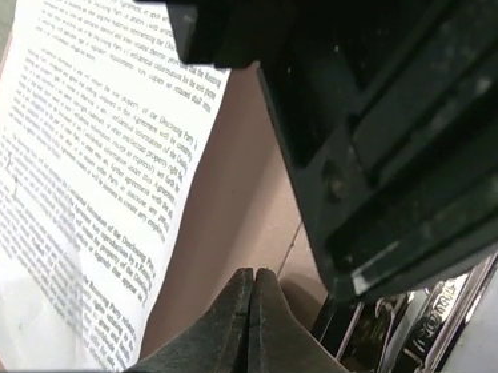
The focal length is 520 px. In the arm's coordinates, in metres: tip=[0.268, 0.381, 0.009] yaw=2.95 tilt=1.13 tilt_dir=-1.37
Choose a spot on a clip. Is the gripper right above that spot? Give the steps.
Clip: at (424, 327)
Where the gripper would land: (268, 281)
Gap right in the image ≈ 0.048 m
Gap up in the image ≈ -0.010 m
Image right, in the arm's axes = (cos(yaw), sin(yaw)) = (cos(2.95), sin(2.95)) = (-0.982, 0.190)
Image up, in the arm's axes = (-sin(yaw), cos(yaw)) = (-0.190, -0.982)
Move = gap right · image right + gap up · image up = 0.048 · (-0.982, 0.190) + (-0.010) · (-0.190, -0.982) = (-0.045, 0.019) m
Target = tip + move = (0.268, 0.381) + (-0.045, 0.019) = (0.223, 0.400) m
Distance to move = √((-0.045)² + 0.019²) = 0.049 m
Lined up (within 0.02 m)? 0.049 ≥ 0.02, so no
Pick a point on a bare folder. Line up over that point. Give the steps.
Bare folder: at (239, 195)
Where the gripper would land: (268, 281)
Gap right in the image ≈ -0.012 m
Gap up in the image ≈ 0.027 m
Image right, in the arm's axes = (cos(yaw), sin(yaw)) = (cos(2.95), sin(2.95)) = (-0.982, 0.190)
Image up, in the arm's axes = (-sin(yaw), cos(yaw)) = (-0.190, -0.982)
Move = gap right · image right + gap up · image up = -0.012 · (-0.982, 0.190) + 0.027 · (-0.190, -0.982) = (0.007, -0.029) m
Target = tip + move = (0.268, 0.381) + (0.007, -0.029) = (0.275, 0.352) m
Distance to move = √(0.007² + (-0.029)²) = 0.030 m
Lined up already (within 0.02 m)? 0.030 ≥ 0.02, so no
